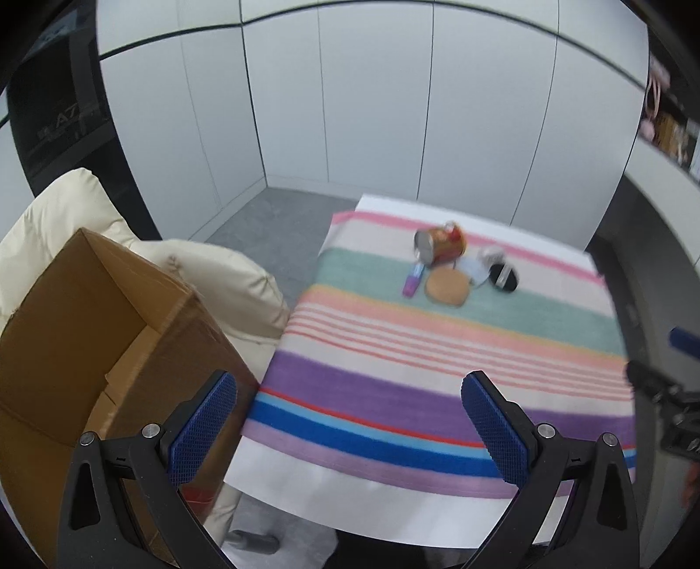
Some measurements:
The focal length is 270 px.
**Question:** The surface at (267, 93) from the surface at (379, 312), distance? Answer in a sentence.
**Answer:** The real-world distance between the surface at (267, 93) and the surface at (379, 312) is approximately 1.295 m.

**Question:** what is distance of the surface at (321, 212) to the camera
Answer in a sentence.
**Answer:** From the lens, the surface at (321, 212) is about 1.270 m away.

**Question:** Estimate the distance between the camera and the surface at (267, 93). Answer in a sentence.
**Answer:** The range from the camera to the surface at (267, 93) is 1.010 m.

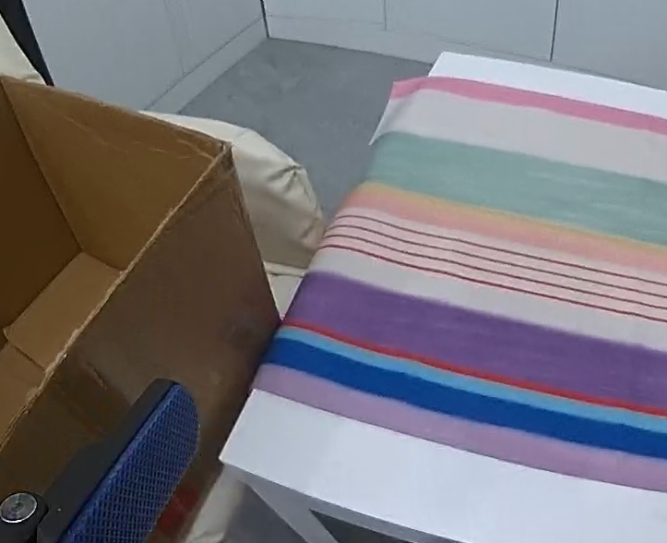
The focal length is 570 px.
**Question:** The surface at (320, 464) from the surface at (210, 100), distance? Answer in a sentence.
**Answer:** The real-world distance between the surface at (320, 464) and the surface at (210, 100) is approximately 1.318 m.

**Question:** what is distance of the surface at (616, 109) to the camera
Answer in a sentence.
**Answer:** From the lens, the surface at (616, 109) is about 0.544 m away.

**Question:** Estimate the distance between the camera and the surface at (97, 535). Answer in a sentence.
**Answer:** The range from the camera to the surface at (97, 535) is 0.075 m.

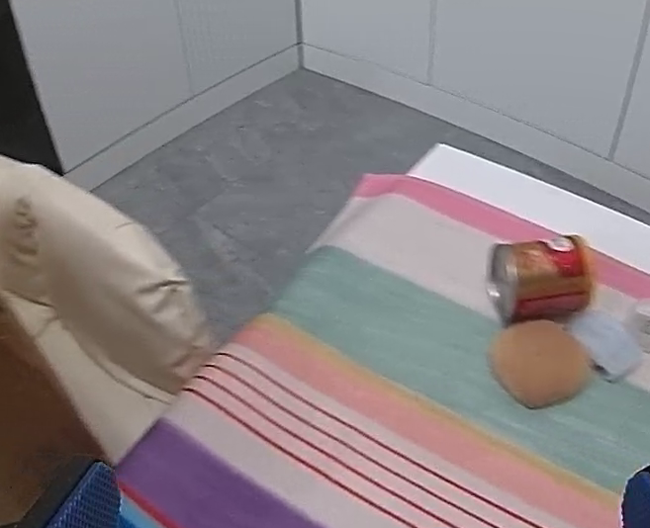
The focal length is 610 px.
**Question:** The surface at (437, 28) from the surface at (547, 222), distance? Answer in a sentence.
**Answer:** The real-world distance between the surface at (437, 28) and the surface at (547, 222) is approximately 0.933 m.

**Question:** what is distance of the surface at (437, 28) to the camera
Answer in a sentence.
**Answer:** From the lens, the surface at (437, 28) is about 1.280 m away.

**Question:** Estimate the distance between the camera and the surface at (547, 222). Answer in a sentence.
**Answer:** The range from the camera to the surface at (547, 222) is 0.491 m.

